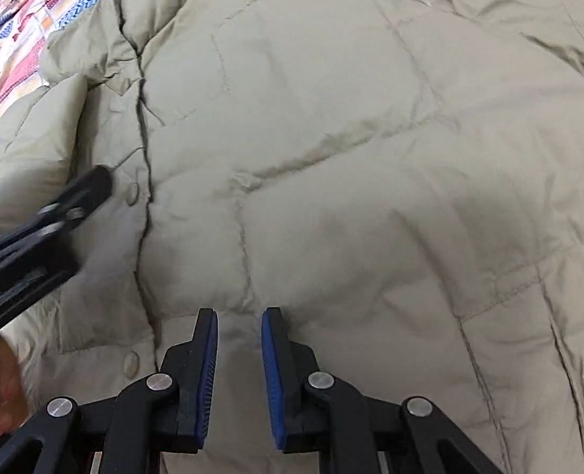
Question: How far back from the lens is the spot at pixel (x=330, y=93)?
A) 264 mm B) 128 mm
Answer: B) 128 mm

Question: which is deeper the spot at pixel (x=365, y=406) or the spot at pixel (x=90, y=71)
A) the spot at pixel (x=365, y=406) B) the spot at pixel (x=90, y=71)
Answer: B) the spot at pixel (x=90, y=71)

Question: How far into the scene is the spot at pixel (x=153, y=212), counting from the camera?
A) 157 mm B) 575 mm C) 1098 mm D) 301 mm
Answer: A) 157 mm

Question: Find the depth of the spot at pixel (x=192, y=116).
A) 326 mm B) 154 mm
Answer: B) 154 mm

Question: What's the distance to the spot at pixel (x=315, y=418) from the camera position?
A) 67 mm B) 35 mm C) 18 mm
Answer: A) 67 mm

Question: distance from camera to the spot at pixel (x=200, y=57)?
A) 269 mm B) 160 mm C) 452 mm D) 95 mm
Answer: B) 160 mm

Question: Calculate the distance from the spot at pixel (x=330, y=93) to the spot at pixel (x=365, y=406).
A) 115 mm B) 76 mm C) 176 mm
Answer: A) 115 mm

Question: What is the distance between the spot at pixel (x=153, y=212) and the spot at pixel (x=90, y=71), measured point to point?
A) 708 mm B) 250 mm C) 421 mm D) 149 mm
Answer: D) 149 mm

